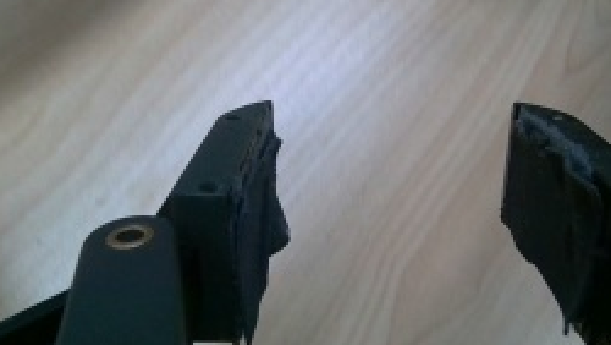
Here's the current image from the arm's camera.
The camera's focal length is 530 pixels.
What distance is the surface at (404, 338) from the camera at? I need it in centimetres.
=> I'd estimate 16.0 cm.
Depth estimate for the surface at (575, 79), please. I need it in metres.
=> Around 0.200 m.
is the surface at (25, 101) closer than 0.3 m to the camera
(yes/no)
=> Yes.
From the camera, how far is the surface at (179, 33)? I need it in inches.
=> 7.3 in, roughly.
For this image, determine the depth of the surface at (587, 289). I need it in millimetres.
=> Maybe 77 mm.
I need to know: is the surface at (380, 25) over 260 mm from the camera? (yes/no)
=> No.
